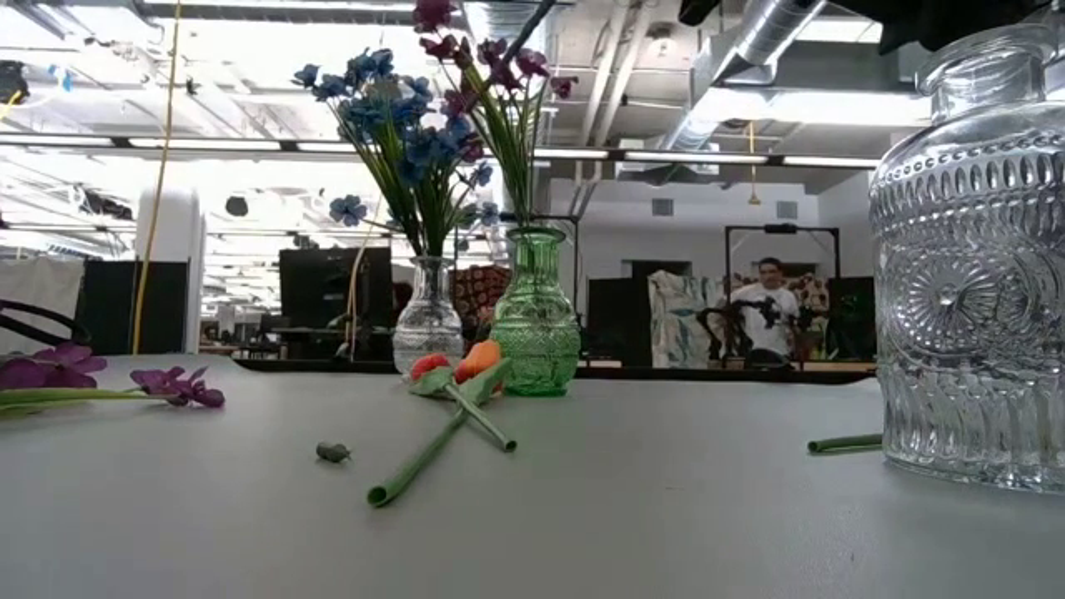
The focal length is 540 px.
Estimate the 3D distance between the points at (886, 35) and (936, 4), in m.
0.03
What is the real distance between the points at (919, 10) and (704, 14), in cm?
13.8
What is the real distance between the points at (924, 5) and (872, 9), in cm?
3.0
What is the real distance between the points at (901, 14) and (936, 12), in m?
0.02
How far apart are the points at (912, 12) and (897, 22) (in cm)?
1.2
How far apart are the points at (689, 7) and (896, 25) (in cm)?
13.9
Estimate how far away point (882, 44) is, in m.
0.38
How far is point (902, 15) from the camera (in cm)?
36.5
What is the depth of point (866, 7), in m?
0.37
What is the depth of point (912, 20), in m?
0.35
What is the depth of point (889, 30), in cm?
37.4
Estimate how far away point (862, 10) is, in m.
0.37
